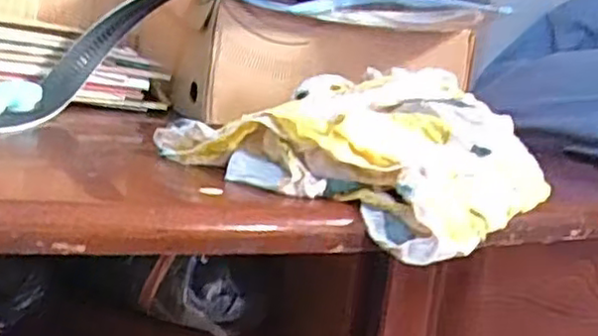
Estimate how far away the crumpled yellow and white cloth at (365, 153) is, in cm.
53.8
